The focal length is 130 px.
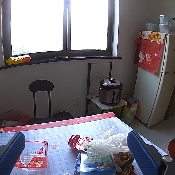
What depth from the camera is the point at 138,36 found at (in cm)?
166.9

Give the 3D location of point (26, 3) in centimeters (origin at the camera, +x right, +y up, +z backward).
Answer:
(-63.5, 94.0, -106.5)

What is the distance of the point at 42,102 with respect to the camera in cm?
142.0

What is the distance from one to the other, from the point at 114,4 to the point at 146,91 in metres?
1.331

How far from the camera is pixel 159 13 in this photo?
179.6 cm

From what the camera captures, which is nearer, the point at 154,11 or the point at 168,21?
the point at 168,21

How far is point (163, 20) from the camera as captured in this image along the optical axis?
1.277 metres

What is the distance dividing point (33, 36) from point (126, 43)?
4.137 feet

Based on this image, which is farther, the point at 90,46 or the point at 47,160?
the point at 90,46

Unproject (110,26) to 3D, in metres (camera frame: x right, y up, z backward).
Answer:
(0.354, 0.885, -1.692)

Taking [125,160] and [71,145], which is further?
[71,145]

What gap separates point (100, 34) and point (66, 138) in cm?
151.5

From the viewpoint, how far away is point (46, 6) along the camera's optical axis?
119.4 cm

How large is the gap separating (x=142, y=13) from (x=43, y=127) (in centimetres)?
209.0

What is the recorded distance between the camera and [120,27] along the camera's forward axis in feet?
5.301

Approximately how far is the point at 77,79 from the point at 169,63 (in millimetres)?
1237

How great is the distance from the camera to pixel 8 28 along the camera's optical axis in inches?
41.31

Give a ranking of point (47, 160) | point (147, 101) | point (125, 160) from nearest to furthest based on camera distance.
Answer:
1. point (125, 160)
2. point (47, 160)
3. point (147, 101)

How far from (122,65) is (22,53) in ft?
4.501

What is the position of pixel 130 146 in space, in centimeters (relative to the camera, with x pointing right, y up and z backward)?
(4.1, -5.2, -10.3)

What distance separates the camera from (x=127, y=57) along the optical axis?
1.834 m

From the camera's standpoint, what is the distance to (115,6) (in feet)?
5.049

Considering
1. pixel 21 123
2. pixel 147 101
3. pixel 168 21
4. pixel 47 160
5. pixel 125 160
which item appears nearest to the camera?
pixel 125 160
